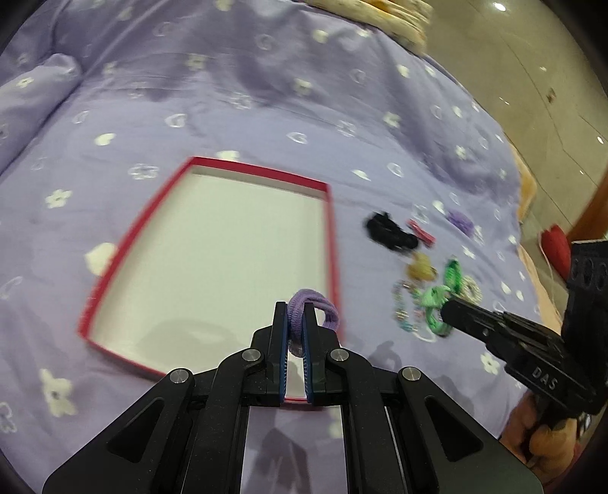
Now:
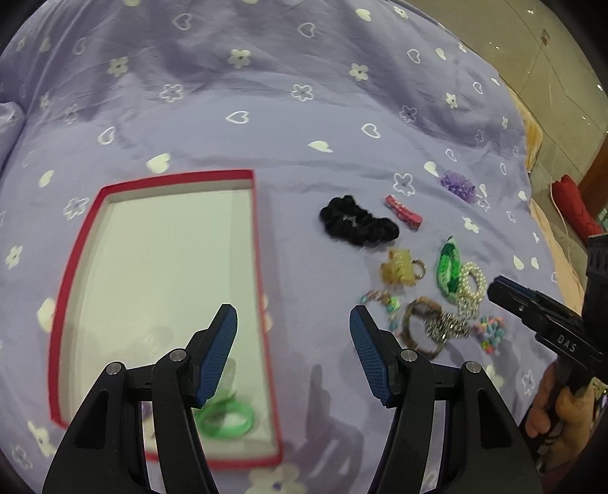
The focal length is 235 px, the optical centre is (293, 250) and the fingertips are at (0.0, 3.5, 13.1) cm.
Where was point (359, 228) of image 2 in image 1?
[394, 237]
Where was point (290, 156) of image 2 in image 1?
[338, 177]
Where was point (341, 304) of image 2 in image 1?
[380, 288]
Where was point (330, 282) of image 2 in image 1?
[374, 270]
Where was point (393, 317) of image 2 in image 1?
[418, 301]
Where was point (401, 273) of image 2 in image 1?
[424, 269]
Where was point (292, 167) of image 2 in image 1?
[341, 186]
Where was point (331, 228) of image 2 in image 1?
[375, 234]
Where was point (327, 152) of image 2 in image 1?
[365, 180]
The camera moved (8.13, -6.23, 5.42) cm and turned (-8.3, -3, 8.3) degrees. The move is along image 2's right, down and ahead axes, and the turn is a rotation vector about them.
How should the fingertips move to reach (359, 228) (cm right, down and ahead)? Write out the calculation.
Match in image 1: (394, 237)
Lens distortion: too large to triangulate
Depth by eye ≈ 24.6 cm
Right of the camera ≈ 7.2 cm
Down from the camera ≈ -2.4 cm
Offset = (right, down, depth) - fingertips = (7.2, -2.4, 24.6) - (0.0, 3.5, 13.1) = (7.2, -5.9, 11.5) cm
If I closed now, would that point be between the fingertips? no
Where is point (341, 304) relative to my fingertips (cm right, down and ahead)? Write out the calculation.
Match in image 1: (380, 288)
Lens distortion: small
With the camera's turn undone = (380, 288) rotated by (8.3, 3, -8.3) degrees = (396, 240)
Disparity in y = 240 - 304 = -64 px
Pixels from centre = 240 - 250 = -10 px
Depth = (focal length × move down - pixels from centre × move ahead) / disparity = (235 × (-6.23) - (-10) × 5.42) / (-64) = (-1464.05 - (-54.2)) / (-64) = -1409.85 / (-64) = 22.0 cm
Right of the camera ≈ 4.7 cm
Down from the camera ≈ 5.3 cm
Offset = (right, down, depth) - fingertips = (4.7, 5.3, 22.0) - (0.0, 3.5, 13.1) = (4.7, 1.8, 8.9) cm
If I closed now, would that point be between the fingertips? no
